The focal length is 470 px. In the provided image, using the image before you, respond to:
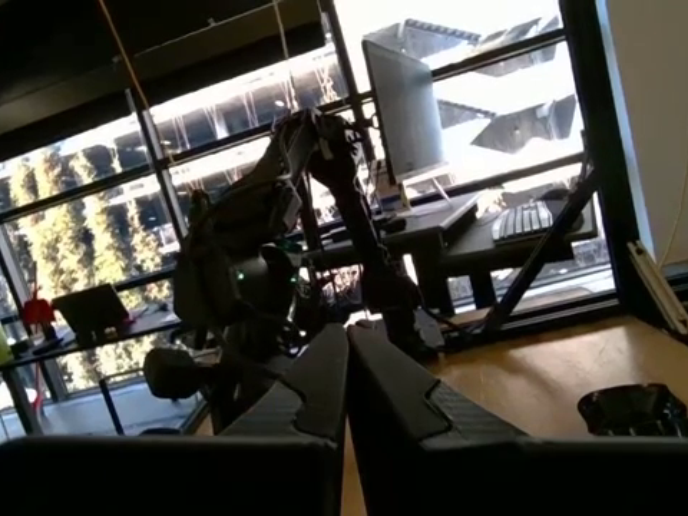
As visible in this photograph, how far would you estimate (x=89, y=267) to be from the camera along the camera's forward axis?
3.395 metres

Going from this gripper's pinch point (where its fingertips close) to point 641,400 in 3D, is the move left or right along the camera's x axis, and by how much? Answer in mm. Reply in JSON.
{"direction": "right", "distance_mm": 304}

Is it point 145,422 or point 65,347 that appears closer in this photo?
point 65,347

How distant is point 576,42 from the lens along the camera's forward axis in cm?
70.9

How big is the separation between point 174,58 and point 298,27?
85.4 cm

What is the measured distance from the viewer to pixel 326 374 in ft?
0.246

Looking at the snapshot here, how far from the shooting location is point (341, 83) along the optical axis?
316.9 centimetres

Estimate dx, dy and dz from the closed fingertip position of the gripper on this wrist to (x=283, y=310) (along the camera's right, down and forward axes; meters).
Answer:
(-0.063, 0.032, 0.352)

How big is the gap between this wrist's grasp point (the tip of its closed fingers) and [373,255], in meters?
0.650

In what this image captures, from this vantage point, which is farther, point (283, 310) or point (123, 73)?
point (123, 73)

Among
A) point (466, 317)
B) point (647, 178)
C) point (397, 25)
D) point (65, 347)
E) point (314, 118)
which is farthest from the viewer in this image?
point (397, 25)

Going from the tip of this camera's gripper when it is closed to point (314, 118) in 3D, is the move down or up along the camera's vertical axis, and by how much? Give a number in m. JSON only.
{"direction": "up", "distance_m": 0.206}

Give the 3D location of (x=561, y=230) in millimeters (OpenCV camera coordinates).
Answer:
(350, -45, 783)

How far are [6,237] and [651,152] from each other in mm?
4315

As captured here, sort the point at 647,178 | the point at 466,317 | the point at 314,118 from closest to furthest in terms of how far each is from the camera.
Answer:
the point at 314,118 → the point at 466,317 → the point at 647,178

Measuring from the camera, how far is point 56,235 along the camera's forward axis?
336.3 centimetres

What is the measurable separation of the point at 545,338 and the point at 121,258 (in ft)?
10.859

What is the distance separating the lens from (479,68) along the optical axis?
3.162m

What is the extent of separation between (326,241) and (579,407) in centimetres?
103.5

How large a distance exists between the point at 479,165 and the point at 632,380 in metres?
2.841

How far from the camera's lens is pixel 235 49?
9.983ft

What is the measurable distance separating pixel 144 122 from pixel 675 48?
3168mm

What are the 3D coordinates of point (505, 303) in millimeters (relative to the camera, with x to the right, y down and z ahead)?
(269, 77, 805)

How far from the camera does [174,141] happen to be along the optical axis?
3.261m

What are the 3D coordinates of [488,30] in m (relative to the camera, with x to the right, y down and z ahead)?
(0.932, -1.485, 3.114)

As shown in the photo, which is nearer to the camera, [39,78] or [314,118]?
[314,118]

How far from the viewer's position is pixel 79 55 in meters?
2.909
